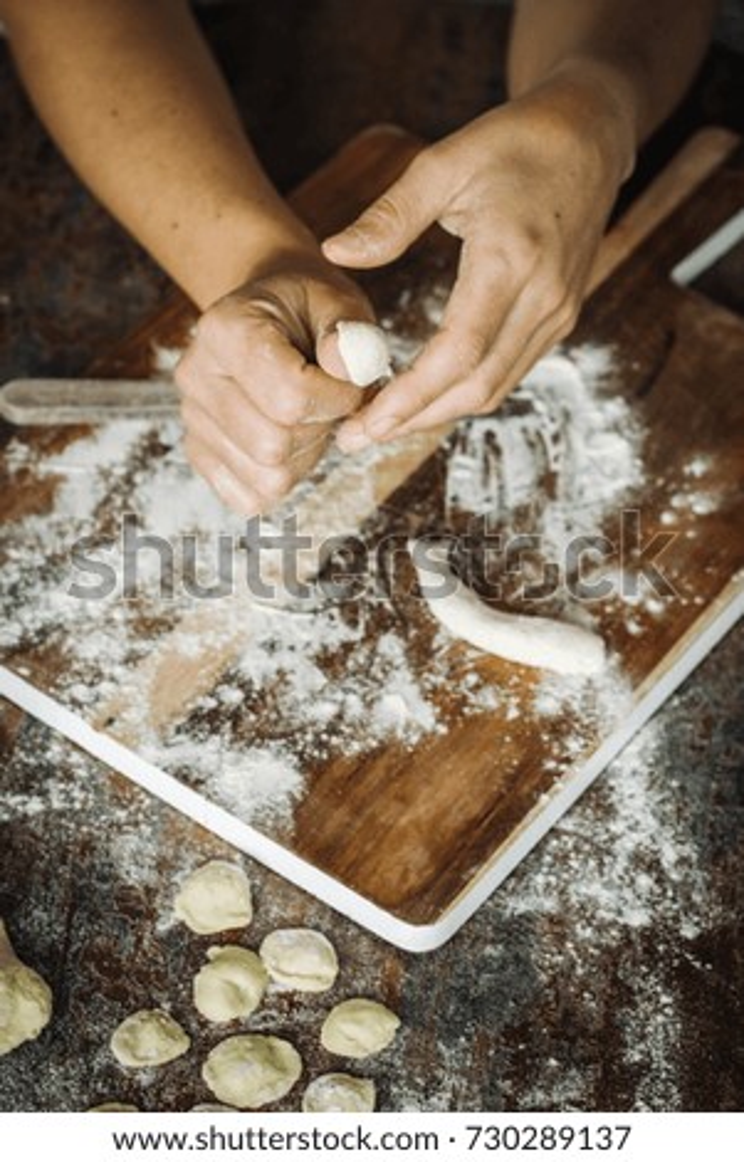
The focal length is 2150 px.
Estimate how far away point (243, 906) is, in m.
0.995
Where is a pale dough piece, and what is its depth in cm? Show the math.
Location: (505, 626)
Endpoints: (418, 579), (599, 671)
Size in the image = sqrt((599 - 418)**2 + (671 - 579)**2) = 203 px
Physical size ~ 10.0 cm
Depth = focal length * physical size / size in the image = 2150 * 10.0 / 203 = 105.9 cm
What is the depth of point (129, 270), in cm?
127.0
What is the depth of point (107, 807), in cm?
102.9
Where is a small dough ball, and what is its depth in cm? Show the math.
Location: (250, 1071)
Endpoints: (203, 1076), (300, 1061)
Size in the image = sqrt((300 - 203)**2 + (1076 - 1061)**2) = 98 px
Physical size ~ 4.3 cm
Depth = focal length * physical size / size in the image = 2150 * 4.3 / 98 = 94.3 cm
